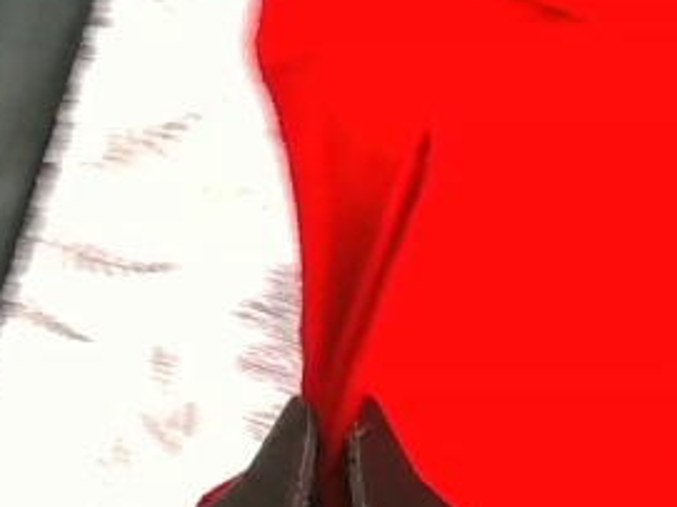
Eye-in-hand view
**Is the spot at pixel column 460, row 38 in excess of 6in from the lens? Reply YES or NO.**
YES.

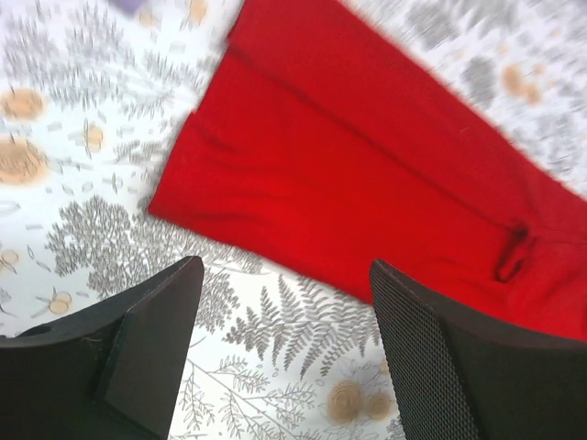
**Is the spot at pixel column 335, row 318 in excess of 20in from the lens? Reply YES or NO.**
NO.

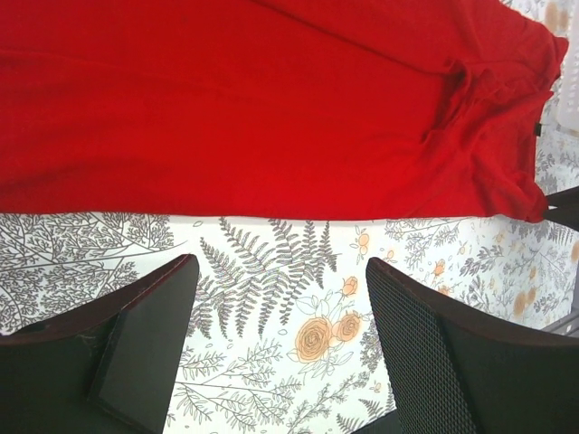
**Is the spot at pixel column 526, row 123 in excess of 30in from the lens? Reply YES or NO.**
NO.

